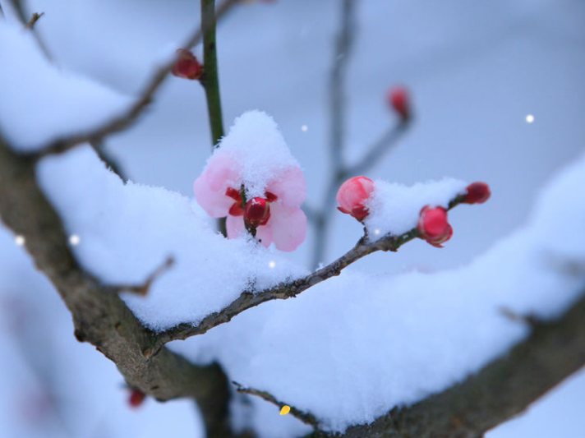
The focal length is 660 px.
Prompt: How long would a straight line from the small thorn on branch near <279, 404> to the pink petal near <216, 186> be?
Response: 0.048 m

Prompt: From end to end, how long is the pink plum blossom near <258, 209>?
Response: 0.024 m

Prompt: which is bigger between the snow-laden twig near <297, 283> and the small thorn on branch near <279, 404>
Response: the snow-laden twig

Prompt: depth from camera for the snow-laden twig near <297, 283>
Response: 0.121 m

